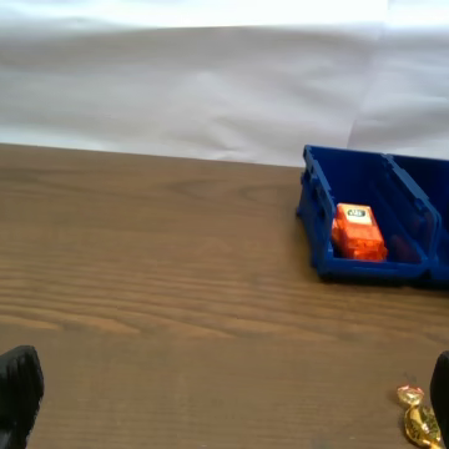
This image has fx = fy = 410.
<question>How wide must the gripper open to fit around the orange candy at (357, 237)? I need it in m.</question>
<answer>I'd put it at 0.047 m.</answer>
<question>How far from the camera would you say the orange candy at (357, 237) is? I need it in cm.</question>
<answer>Roughly 38.8 cm.</answer>
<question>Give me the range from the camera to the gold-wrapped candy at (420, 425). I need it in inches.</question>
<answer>It's 10.4 in away.</answer>
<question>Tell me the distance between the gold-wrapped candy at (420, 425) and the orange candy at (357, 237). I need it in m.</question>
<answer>My estimate is 0.173 m.</answer>
